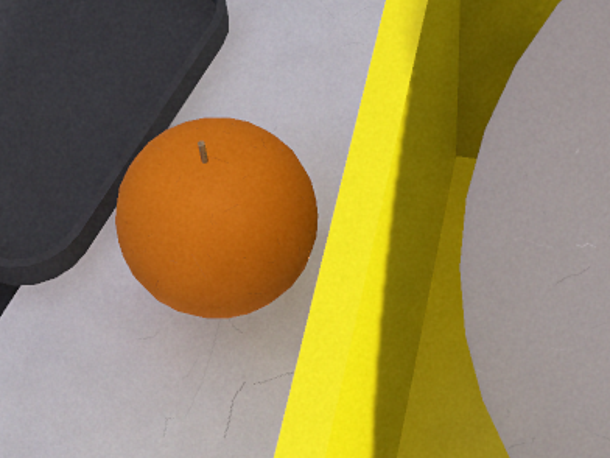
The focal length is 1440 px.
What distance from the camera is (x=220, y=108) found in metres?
0.637

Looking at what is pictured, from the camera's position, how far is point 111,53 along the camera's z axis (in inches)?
25.84

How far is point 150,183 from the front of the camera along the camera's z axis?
53.1 cm

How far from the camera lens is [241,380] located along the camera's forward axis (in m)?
0.557

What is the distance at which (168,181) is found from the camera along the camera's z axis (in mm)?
527
